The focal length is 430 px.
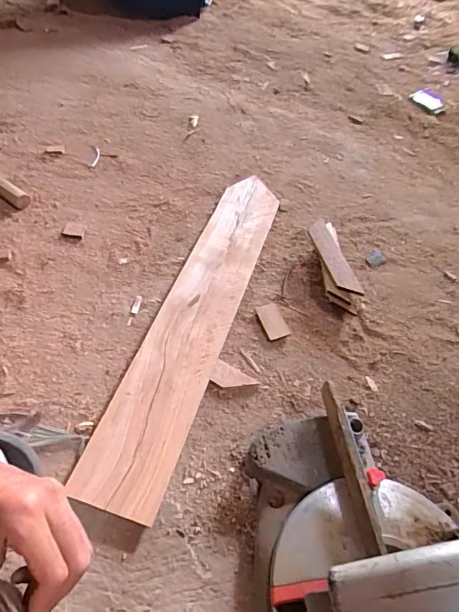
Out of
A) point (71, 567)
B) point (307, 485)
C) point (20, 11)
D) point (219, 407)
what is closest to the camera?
point (71, 567)

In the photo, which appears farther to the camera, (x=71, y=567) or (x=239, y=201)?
(x=239, y=201)

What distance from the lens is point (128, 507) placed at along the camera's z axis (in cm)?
49.0

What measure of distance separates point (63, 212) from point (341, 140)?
25.40 inches

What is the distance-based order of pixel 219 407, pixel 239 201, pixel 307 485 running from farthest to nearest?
1. pixel 239 201
2. pixel 219 407
3. pixel 307 485

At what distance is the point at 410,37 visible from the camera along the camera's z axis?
57.61 inches

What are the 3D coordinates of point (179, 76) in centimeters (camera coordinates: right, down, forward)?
(-13.8, -63.3, 119.2)

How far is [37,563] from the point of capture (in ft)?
0.89

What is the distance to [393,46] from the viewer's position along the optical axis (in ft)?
4.62

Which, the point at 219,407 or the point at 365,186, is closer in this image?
the point at 219,407

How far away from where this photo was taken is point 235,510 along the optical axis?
509 mm

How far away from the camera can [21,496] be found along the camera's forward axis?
0.28 m

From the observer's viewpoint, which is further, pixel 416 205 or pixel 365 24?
pixel 365 24

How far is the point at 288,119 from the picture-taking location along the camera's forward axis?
106.1 centimetres

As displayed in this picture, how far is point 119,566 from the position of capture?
469 millimetres

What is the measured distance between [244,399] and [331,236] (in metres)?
0.33

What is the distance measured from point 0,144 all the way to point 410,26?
1.41 metres

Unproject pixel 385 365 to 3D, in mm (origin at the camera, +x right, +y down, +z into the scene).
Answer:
(232, 89, 643)

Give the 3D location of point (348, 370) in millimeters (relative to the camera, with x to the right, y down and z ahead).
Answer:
(174, 95, 635)

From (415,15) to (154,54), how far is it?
38.68 inches

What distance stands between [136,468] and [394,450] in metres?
0.33

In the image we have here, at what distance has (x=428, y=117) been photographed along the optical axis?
114.0 centimetres

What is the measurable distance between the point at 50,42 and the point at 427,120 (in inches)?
44.95
